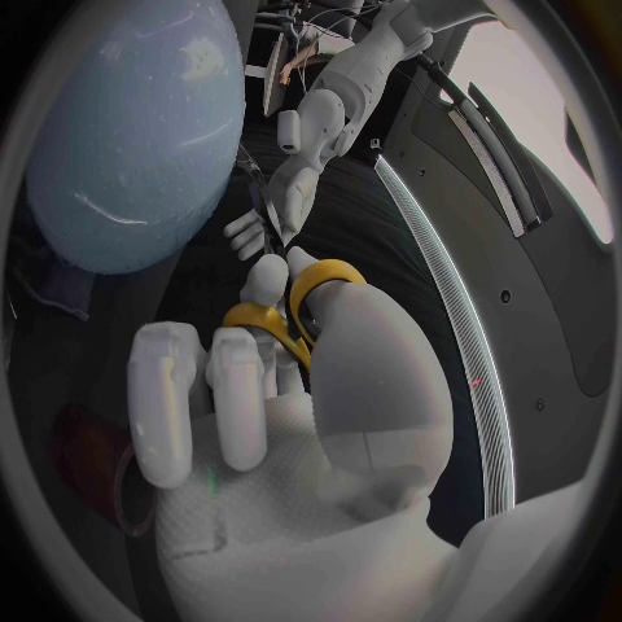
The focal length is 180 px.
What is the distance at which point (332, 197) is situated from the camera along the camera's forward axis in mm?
1265

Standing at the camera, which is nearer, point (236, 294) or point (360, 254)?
point (236, 294)

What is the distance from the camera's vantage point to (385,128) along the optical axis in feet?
5.901

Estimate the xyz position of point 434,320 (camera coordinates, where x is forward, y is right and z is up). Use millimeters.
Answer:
(1022, 892, -58)

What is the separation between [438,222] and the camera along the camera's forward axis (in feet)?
4.023

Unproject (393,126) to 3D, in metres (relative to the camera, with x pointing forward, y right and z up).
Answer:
(1.746, 1.221, 2.076)

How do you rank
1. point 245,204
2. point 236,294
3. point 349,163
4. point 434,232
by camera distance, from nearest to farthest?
1. point 236,294
2. point 245,204
3. point 434,232
4. point 349,163

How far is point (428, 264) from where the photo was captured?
129.3cm

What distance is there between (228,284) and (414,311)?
1054 millimetres

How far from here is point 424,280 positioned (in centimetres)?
118.7

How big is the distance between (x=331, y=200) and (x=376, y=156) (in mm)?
1586

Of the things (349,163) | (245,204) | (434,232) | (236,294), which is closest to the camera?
(236,294)

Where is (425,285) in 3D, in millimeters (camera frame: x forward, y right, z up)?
(1159, 920, 152)

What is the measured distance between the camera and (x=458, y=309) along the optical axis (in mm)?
1018

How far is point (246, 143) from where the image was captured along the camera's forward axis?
1.342 metres

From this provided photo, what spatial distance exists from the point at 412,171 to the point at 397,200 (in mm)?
336

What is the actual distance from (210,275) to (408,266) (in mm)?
1309

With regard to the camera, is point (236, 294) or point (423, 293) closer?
point (236, 294)

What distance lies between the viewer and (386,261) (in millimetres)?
1117

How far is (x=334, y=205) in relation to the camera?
1.221 meters

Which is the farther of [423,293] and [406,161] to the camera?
[406,161]

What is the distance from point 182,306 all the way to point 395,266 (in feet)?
4.145

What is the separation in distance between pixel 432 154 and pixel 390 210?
71.4 centimetres
